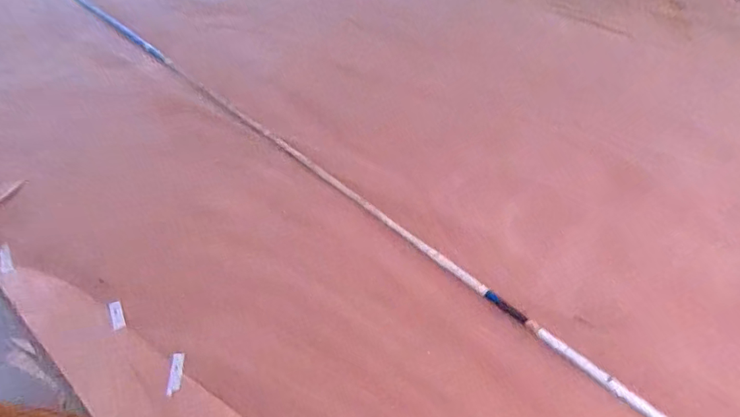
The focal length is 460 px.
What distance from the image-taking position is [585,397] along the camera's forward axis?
499 millimetres

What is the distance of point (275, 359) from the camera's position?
536 millimetres

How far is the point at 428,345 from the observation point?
21.28 inches

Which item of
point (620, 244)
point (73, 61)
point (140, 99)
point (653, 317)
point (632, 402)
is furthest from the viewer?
point (73, 61)

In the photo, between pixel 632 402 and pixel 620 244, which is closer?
pixel 632 402

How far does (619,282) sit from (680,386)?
0.135 metres

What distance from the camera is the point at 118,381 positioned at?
531 millimetres

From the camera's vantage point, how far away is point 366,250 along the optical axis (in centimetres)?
65.5

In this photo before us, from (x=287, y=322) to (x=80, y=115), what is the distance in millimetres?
714

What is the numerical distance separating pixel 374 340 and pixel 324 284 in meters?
0.108

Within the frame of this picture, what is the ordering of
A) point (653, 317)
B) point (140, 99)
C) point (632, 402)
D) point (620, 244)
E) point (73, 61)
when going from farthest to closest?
point (73, 61) > point (140, 99) > point (620, 244) > point (653, 317) > point (632, 402)

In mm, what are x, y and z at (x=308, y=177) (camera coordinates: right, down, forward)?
(-103, -52, 769)

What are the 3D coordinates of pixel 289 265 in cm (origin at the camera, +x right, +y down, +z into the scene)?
(-11.3, 8.0, 64.3)

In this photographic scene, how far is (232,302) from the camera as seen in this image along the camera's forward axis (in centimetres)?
60.7

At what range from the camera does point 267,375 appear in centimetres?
52.2

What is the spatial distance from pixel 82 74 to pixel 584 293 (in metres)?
1.104

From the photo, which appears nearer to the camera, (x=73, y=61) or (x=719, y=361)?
(x=719, y=361)

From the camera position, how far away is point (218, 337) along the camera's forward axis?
0.570m

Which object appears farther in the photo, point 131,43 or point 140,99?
point 131,43

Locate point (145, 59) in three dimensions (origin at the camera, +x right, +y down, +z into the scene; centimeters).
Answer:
(-50.5, -33.6, 103.2)

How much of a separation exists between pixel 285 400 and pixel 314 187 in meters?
0.351

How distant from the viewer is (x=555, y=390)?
504 millimetres

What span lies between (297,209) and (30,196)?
0.575 metres
